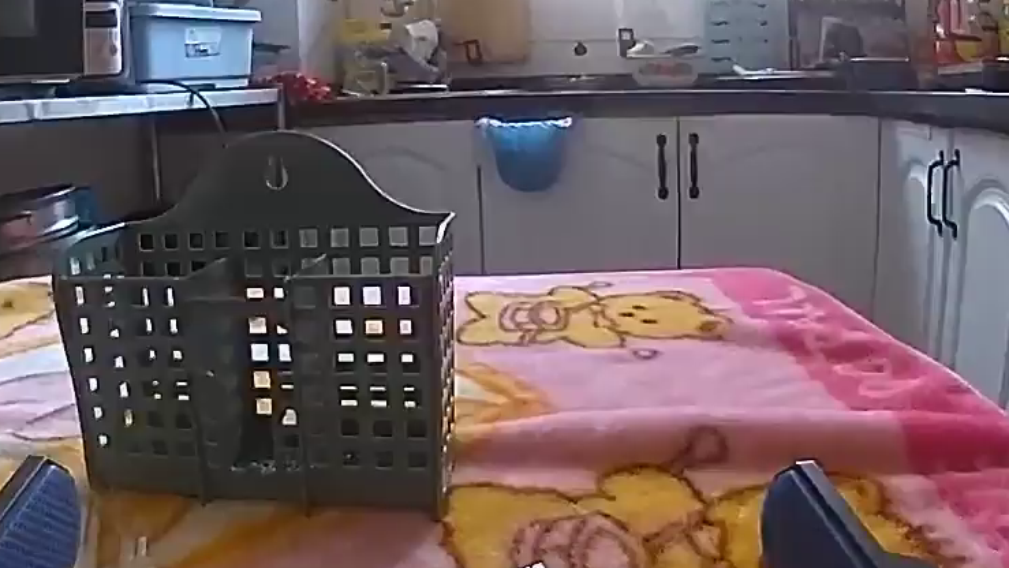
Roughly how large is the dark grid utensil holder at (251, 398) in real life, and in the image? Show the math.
Physical span ≈ 17.0 cm
Edge pixels: (246, 497), (263, 135)
Apparent span = √((263 - 246)² + (497 - 135)²) = 362 px
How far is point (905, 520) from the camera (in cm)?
29.0
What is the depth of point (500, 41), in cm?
216.3
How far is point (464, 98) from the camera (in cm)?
167.9
